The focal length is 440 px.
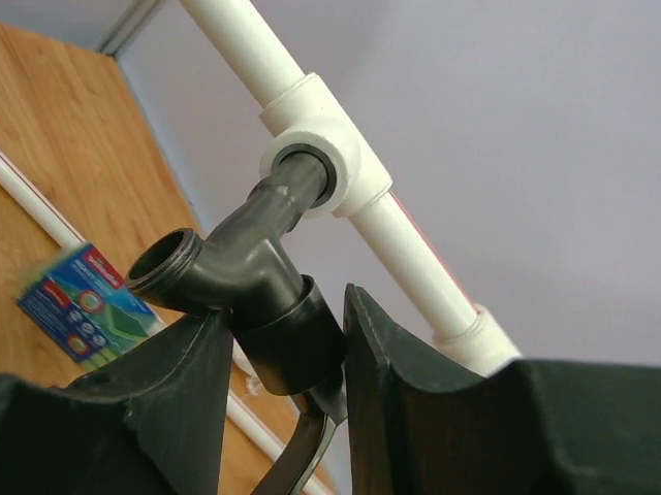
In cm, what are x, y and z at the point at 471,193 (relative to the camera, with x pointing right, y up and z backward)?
(18.2, 7.1, -59.9)

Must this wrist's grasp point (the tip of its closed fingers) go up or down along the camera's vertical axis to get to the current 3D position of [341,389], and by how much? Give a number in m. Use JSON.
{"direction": "down", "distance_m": 0.027}

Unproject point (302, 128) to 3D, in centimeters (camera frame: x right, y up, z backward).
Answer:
(-1.2, 5.0, -18.4)

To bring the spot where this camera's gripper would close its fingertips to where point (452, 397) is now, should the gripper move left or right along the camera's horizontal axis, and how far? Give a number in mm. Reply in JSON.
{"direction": "right", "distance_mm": 32}

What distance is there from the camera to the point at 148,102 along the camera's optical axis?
77.5 cm

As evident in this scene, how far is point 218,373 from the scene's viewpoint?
0.357 ft

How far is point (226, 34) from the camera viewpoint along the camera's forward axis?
187 millimetres

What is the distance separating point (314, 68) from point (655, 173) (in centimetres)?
44.6

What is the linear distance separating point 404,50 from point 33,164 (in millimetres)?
505

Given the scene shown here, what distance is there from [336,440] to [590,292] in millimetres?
414

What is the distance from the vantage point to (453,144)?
600 millimetres

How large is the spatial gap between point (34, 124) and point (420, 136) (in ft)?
1.69

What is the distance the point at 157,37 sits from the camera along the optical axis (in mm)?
753

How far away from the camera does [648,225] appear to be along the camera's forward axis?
1.756ft

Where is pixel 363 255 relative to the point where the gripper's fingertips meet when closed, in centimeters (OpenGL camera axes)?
(6.7, 0.6, -51.3)

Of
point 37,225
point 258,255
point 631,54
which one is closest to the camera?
point 258,255

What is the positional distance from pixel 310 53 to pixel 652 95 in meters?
0.42

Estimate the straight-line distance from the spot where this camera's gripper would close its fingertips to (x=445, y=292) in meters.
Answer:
0.11

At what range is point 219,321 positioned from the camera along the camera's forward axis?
0.11 metres

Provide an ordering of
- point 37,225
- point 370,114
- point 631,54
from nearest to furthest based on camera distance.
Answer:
point 37,225 < point 631,54 < point 370,114

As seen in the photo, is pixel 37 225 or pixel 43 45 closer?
pixel 37 225

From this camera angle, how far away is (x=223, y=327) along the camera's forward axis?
11.6 centimetres

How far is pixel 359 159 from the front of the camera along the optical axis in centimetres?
19.9

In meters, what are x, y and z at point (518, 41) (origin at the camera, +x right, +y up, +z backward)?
(0.228, 0.251, -0.559)

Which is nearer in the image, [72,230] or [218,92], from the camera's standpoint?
[72,230]

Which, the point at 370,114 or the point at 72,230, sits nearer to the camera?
the point at 72,230

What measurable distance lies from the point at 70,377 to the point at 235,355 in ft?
0.70
